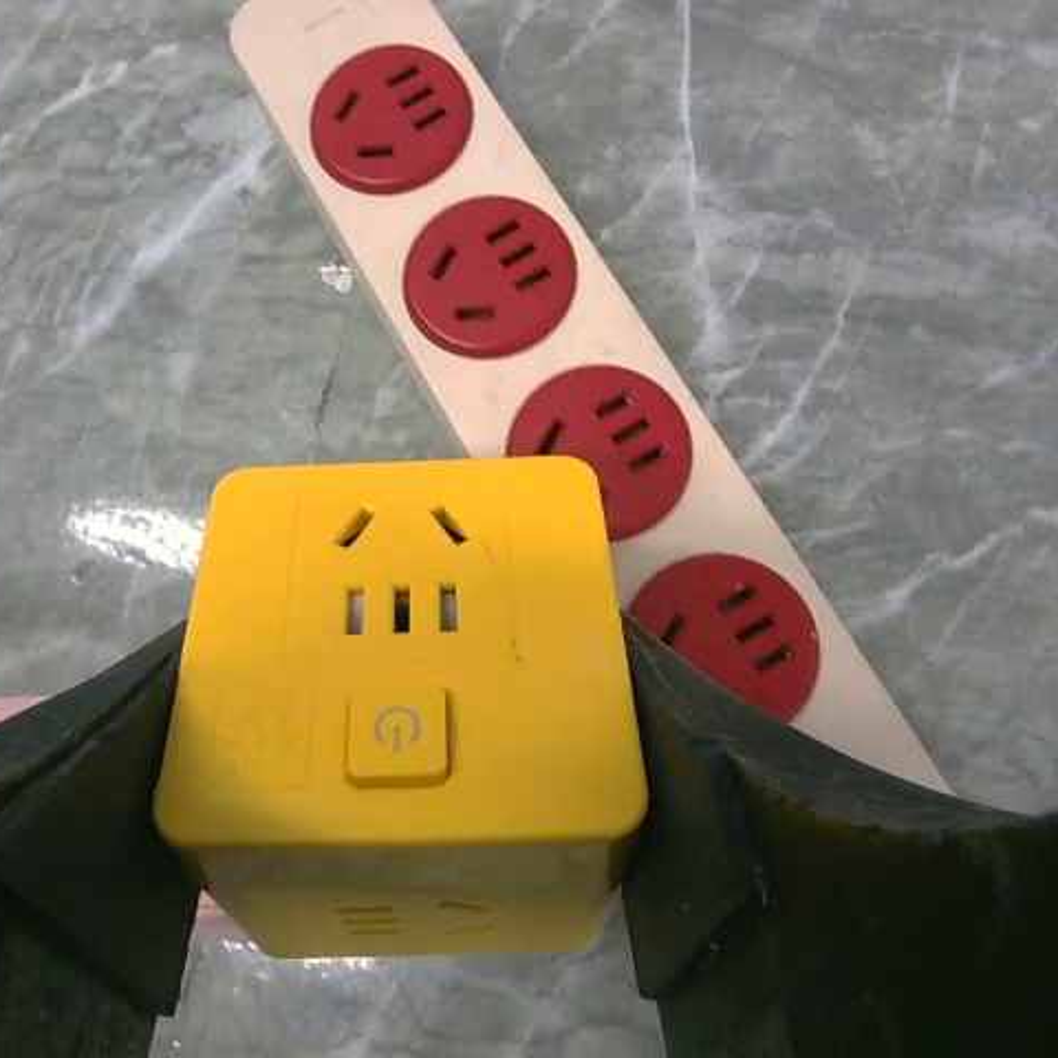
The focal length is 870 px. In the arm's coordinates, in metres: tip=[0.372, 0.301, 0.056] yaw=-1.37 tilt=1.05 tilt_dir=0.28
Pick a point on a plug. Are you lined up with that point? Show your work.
Plug: at (402, 730)
Going straight down, the gripper lands at: (412, 631)
Offset right in the picture ~ 0.006 m
Offset up in the picture ~ -0.014 m
Picture right, in the arm's axes = (cos(yaw), sin(yaw)) = (cos(-1.37), sin(-1.37)) = (0.199, -0.980)
Picture up, in the arm's axes = (-sin(yaw), cos(yaw)) = (0.980, 0.199)
Move = offset right * picture right + offset up * picture up = 0.006 * (0.199, -0.980) + (-0.014) * (0.980, 0.199) = (-0.013, -0.009) m
Goal = tip + move = (0.372, 0.301) + (-0.013, -0.009) = (0.359, 0.292) m
Length of the move = sqrt((-0.013)**2 + (-0.009)**2) = 0.016 m
Lined up (within 0.02 m)? 0.016 < 0.02, so yes
